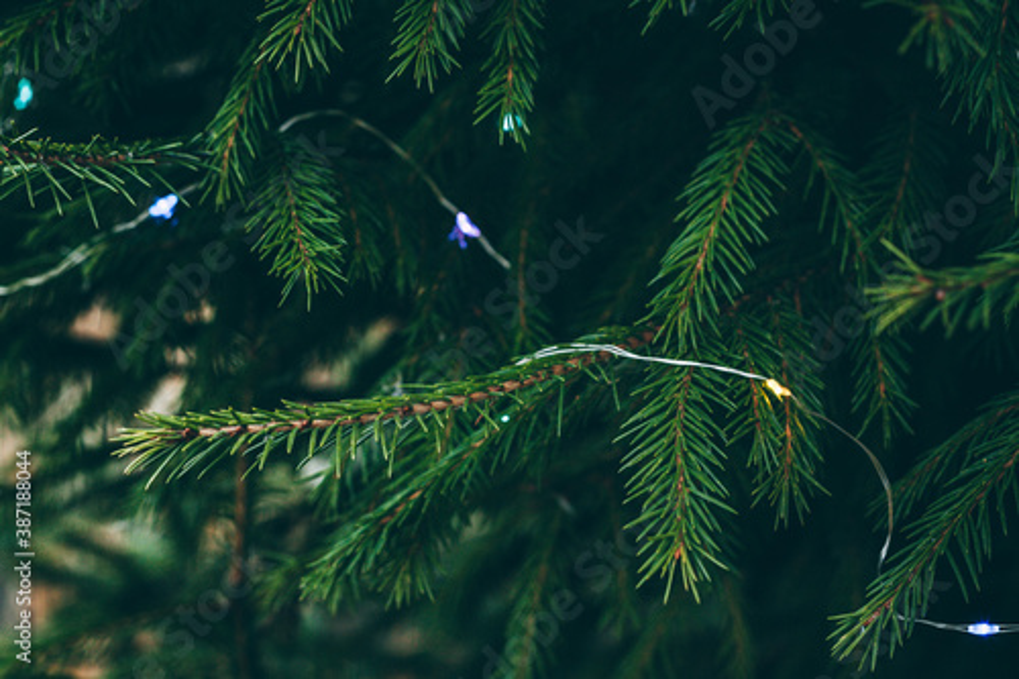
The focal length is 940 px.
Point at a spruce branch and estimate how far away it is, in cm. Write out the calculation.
Location: (318, 421)
Edge pixels: (119, 453), (653, 335)
Span in pixels = √((653 − 119)² + (453 − 335)²) = 547 px
Physical span ≈ 18.0 cm
Depth = focal length × physical span ÷ span in pixels = 940 × 18.0 ÷ 547 = 30.9 cm
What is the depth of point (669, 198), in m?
0.435
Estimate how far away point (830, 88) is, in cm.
39.2
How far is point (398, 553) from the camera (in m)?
0.376
